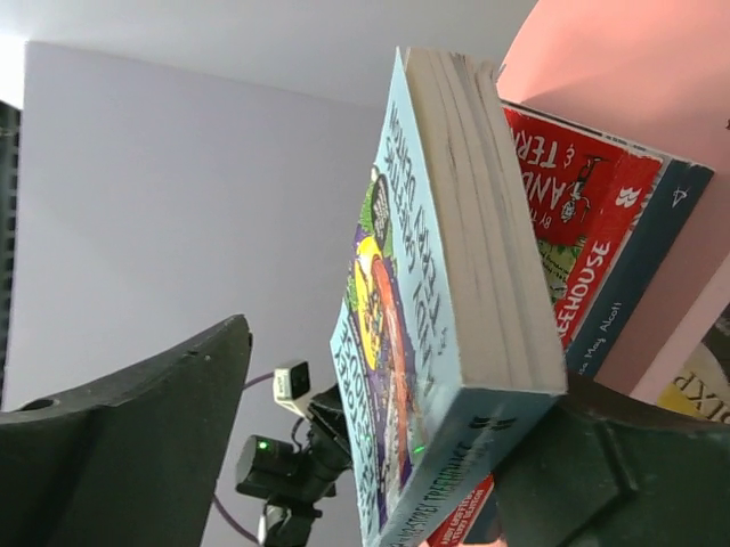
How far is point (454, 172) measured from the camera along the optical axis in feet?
0.326

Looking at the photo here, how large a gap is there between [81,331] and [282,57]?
0.602 m

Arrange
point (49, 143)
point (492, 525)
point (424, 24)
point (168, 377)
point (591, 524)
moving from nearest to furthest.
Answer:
point (591, 524), point (168, 377), point (492, 525), point (424, 24), point (49, 143)

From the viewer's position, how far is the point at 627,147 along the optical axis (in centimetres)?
13.7

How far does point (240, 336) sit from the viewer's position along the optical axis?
14.0 centimetres

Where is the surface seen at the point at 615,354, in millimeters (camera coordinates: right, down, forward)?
(93, 32, 172)

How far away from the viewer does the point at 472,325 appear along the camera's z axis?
8.5cm

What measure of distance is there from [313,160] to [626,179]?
813 millimetres

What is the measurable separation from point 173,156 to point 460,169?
2.760 ft

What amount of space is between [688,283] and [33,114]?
950mm

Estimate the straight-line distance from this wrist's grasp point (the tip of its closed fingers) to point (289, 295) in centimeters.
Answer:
78.4

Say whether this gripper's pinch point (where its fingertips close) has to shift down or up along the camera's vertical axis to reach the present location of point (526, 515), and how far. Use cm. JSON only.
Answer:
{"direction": "down", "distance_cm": 3.4}

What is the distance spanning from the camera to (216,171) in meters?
0.848

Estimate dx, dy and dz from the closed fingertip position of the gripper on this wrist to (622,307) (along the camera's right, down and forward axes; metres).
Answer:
(0.096, -0.005, 0.013)

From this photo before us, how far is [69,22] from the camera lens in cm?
68.3

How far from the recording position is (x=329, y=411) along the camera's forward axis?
521mm

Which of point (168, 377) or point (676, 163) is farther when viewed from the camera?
point (676, 163)

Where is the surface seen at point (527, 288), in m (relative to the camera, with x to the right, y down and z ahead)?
(0.030, 0.004, 0.088)

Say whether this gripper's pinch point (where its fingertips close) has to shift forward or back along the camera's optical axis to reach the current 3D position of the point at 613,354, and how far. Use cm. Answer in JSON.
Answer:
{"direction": "forward", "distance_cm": 2.3}

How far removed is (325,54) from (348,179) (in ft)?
0.852

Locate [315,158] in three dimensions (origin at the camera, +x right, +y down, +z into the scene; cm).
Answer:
(-11.8, -22.5, 90.1)

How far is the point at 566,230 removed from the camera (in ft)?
0.490

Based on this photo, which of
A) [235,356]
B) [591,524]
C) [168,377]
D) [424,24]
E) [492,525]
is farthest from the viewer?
[424,24]

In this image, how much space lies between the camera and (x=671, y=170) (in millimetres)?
138

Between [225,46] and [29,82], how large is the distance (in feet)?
1.115

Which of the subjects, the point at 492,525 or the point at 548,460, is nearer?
the point at 548,460

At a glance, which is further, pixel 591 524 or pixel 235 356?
pixel 235 356
